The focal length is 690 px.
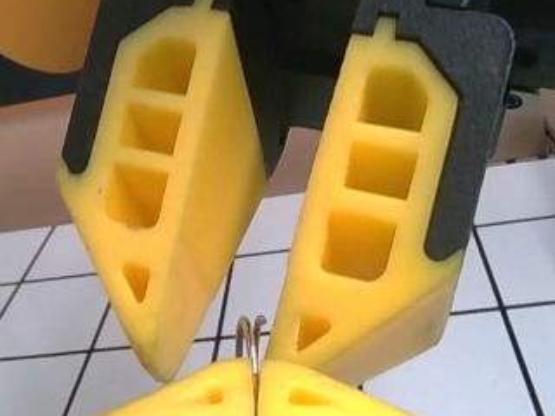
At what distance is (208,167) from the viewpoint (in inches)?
4.89

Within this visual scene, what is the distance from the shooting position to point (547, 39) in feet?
0.449

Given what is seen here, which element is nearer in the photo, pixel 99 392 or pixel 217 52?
pixel 217 52

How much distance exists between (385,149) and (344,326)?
28 millimetres

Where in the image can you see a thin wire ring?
(254,337)

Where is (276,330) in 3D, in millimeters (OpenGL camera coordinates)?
(0, -19, -108)

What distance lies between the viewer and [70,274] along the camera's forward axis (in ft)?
2.028

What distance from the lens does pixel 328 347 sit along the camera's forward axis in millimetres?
105

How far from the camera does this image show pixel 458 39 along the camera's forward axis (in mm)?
107

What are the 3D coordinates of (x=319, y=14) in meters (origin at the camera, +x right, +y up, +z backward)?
(0.009, 0.041, -0.143)

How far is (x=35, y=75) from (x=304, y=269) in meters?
0.673

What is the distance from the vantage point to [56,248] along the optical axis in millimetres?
663

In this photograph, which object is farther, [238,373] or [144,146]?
[144,146]

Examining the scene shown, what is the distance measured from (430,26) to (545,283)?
42.6 centimetres

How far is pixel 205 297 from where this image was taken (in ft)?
0.437

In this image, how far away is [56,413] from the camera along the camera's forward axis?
0.475 meters

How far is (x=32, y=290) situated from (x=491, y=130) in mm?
572
